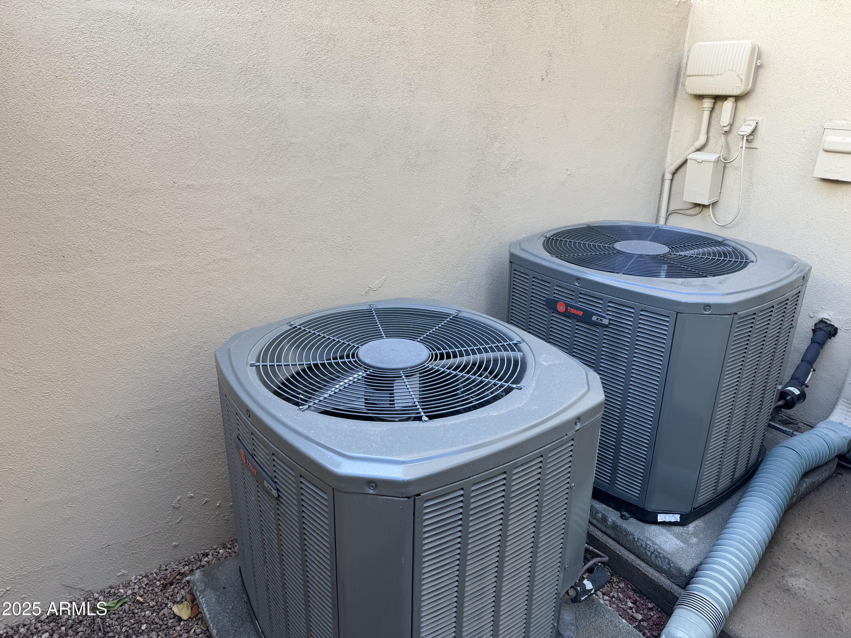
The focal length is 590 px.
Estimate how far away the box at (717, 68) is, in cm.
232.7
